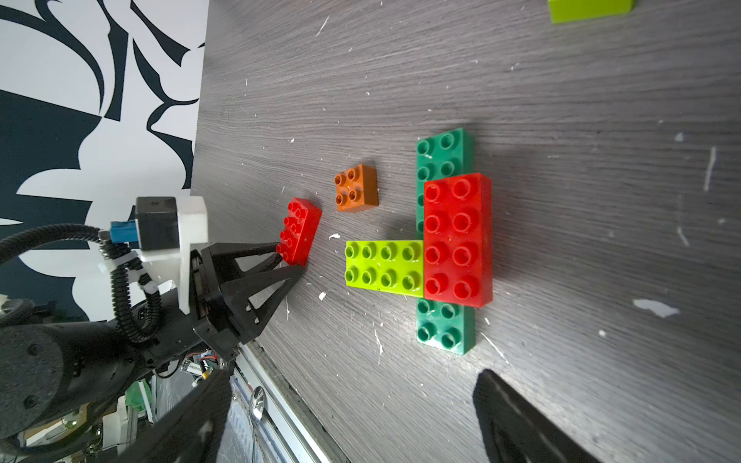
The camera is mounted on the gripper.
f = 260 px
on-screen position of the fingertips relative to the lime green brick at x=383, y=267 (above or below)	below
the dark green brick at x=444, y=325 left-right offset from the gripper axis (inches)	2.1 to the right
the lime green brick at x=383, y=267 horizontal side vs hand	right
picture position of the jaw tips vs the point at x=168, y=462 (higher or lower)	higher
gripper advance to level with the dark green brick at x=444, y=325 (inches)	2.3
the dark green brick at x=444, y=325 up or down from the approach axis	down
